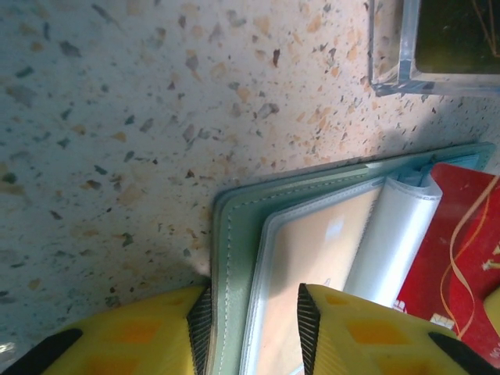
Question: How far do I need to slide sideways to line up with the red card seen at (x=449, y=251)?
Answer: right: 7.9 cm

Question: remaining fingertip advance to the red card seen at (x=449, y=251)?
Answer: around 3.1 cm

